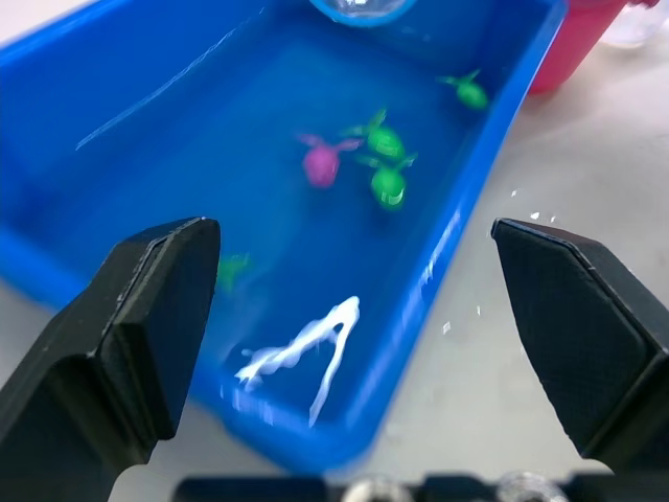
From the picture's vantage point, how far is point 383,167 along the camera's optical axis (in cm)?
23.9

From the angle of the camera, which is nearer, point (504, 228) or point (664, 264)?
point (504, 228)

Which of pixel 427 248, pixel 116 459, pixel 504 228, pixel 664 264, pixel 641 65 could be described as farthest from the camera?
pixel 641 65

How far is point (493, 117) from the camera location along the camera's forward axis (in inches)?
7.49

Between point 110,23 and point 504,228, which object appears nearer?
point 504,228

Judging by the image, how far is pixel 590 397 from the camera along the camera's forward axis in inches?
2.59

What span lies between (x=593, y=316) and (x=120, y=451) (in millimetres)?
77

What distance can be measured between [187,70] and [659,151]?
0.352 metres

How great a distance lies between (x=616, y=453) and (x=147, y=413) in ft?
0.240

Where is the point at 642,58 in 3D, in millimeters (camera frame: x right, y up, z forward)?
(296, 185, 390)

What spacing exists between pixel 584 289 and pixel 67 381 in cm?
7.8

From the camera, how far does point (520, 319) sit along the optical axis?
3.36 inches

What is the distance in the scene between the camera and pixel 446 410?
176 mm

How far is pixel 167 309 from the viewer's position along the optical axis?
65 mm

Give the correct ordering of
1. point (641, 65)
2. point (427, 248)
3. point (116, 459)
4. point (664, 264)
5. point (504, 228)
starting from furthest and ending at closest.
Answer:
point (641, 65)
point (664, 264)
point (427, 248)
point (504, 228)
point (116, 459)

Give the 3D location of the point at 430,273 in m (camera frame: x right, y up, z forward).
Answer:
(0.033, -0.008, 0.142)

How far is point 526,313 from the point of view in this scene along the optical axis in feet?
0.273

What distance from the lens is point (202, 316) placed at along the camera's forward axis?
0.084 metres

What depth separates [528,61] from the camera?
0.717ft

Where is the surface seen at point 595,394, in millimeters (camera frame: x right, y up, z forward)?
(42, -23, 65)

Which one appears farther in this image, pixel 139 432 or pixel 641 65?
pixel 641 65
